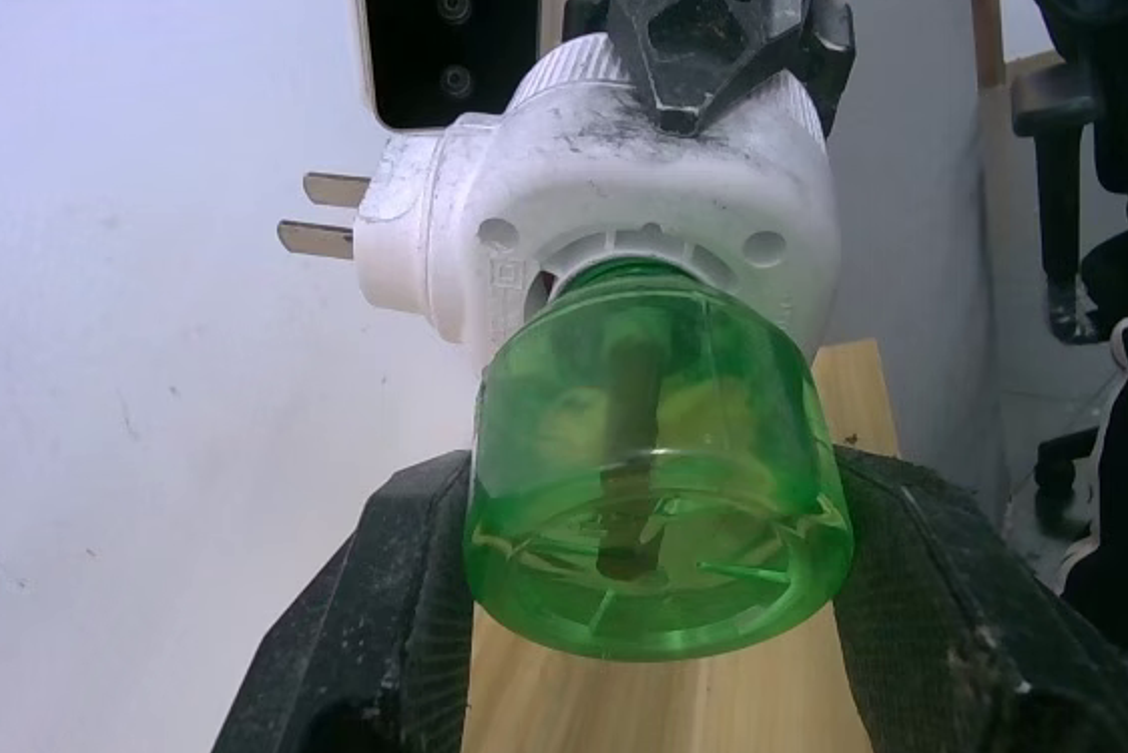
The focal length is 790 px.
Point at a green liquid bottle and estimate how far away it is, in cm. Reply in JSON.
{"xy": [657, 513], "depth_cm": 7.7}
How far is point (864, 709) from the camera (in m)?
0.086
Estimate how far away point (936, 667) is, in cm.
6.6
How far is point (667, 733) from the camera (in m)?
0.328
